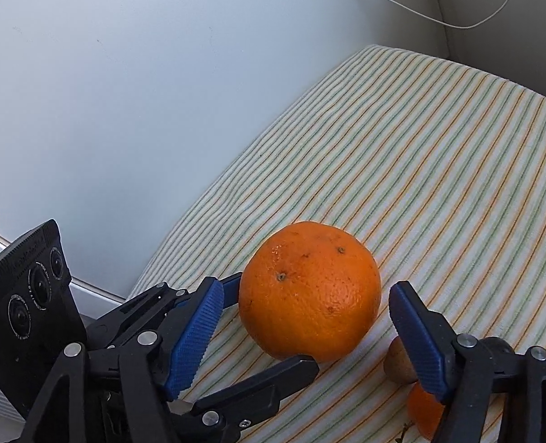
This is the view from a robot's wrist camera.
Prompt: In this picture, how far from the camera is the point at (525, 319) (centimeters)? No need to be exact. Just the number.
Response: 8

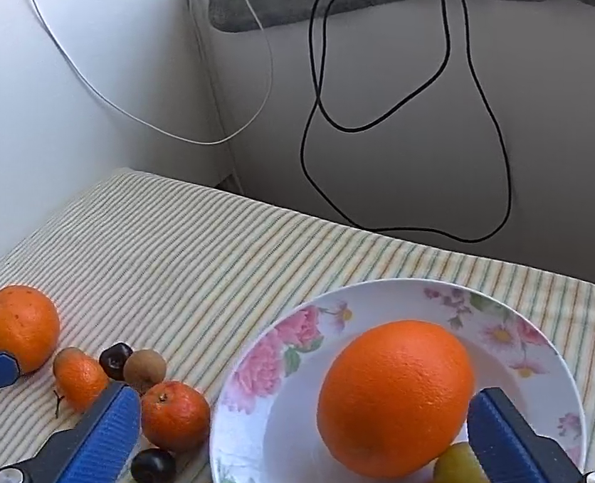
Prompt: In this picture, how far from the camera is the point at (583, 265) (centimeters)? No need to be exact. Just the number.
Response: 45

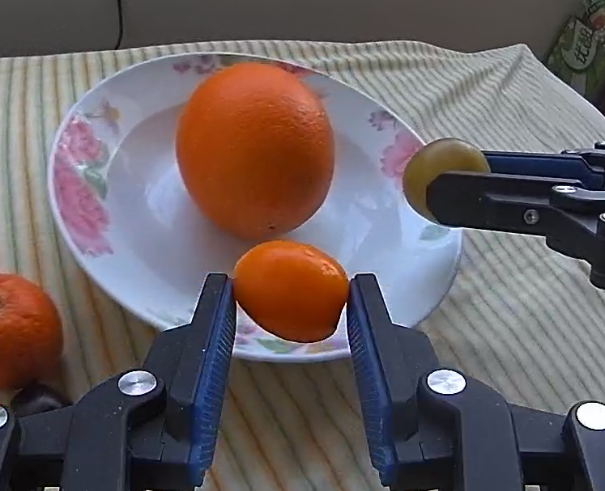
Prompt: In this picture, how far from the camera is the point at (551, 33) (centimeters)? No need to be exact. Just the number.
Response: 76

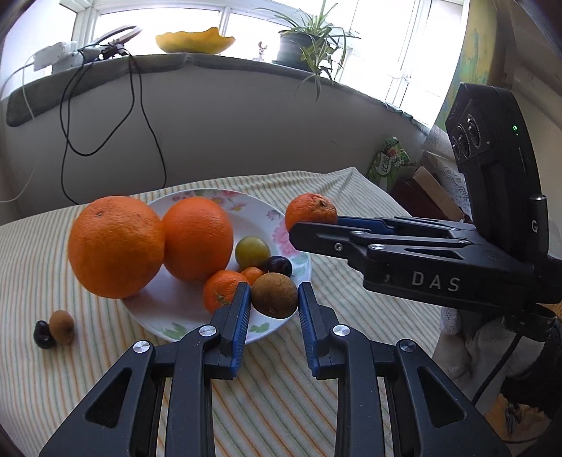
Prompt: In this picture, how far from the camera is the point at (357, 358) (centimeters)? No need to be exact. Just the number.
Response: 6

